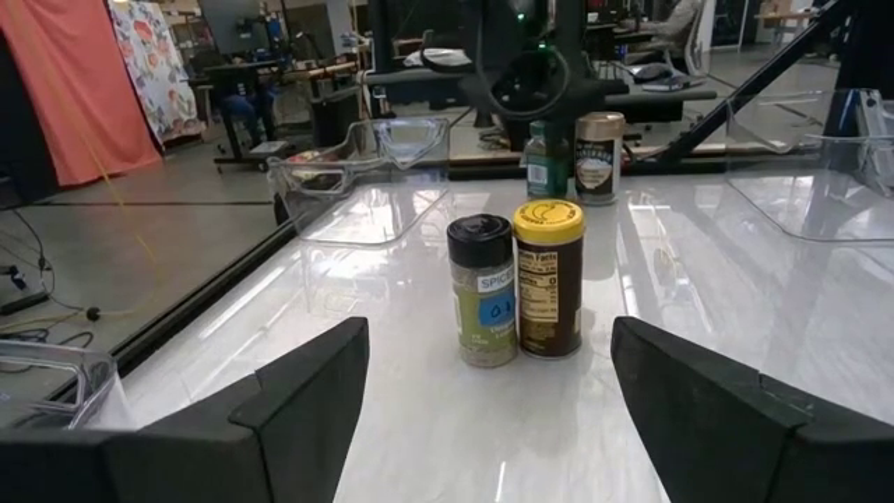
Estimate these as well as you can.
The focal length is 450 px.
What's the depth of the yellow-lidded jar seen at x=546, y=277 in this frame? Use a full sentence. From the viewpoint of this photo, the yellow-lidded jar seen at x=546, y=277 is 31 cm away.
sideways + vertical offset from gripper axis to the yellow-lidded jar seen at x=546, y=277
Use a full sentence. Move the gripper 5 cm to the right and 6 cm down.
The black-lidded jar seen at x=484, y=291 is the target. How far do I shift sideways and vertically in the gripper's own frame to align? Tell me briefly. You'd move 1 cm to the right and 7 cm down.
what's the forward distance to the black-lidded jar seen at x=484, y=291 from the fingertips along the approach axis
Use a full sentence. Ignoring sideways offset, the black-lidded jar seen at x=484, y=291 is ahead of the fingertips along the tool axis by 18 cm.
